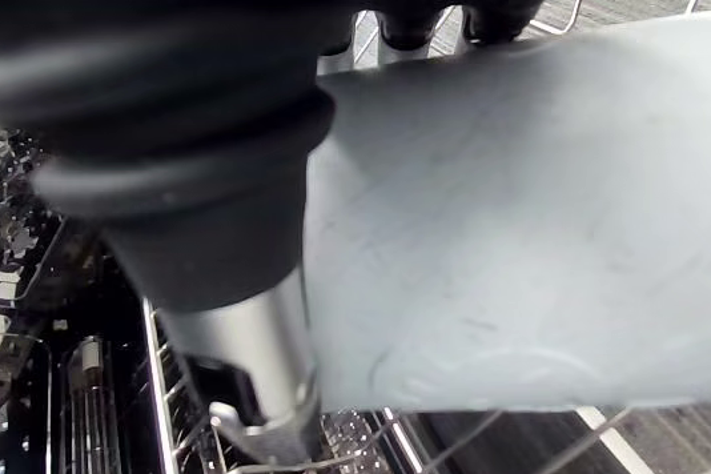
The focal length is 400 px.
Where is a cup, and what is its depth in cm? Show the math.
Position in the image: (538, 220)
Edge pixels: (534, 43), (534, 410)
Apparent size = 410 - 43 = 367 px
Physical size ~ 7.4 cm
Depth = focal length * physical size / apparent size = 400 * 7.4 / 367 = 8.1 cm
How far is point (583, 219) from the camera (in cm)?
7.3
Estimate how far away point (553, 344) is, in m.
0.07
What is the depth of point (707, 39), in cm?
7.3
